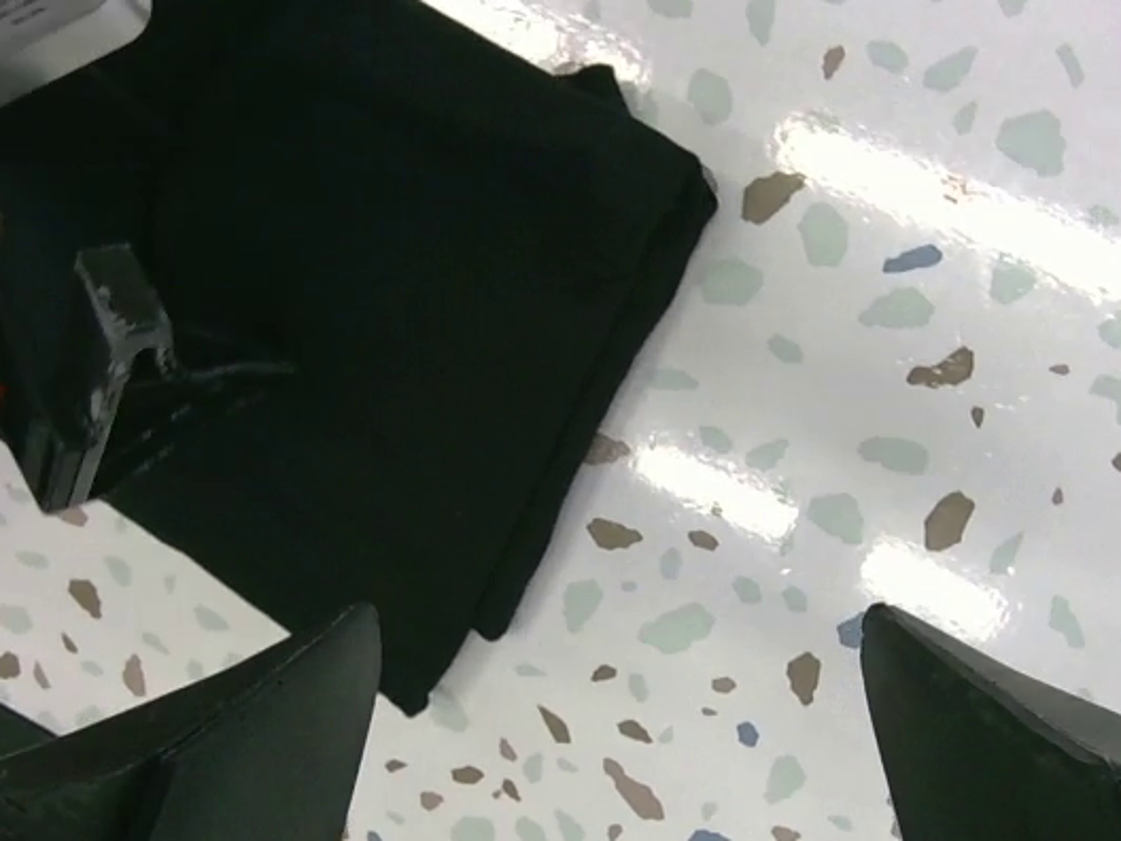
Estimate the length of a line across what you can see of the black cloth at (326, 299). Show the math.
Real size ~ 17.8 cm
Endpoints: (151, 212), (594, 433)
Size in the image = sqrt((594 - 151)**2 + (433 - 212)**2) = 495 px
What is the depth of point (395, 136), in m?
0.27
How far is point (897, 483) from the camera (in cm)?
26.2
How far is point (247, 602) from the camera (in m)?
0.34
